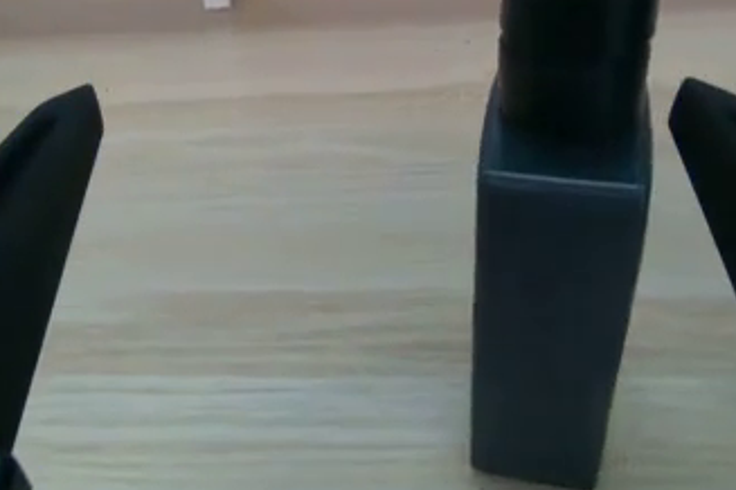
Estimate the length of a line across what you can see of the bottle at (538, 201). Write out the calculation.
Actual size ≈ 3.2 cm
Edges: (478, 198), (649, 207)
Size in pixels = √((649 − 478)² + (207 − 198)²) = 171 px
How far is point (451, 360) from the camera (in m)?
0.225
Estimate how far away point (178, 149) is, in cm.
33.9
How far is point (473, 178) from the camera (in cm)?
29.4
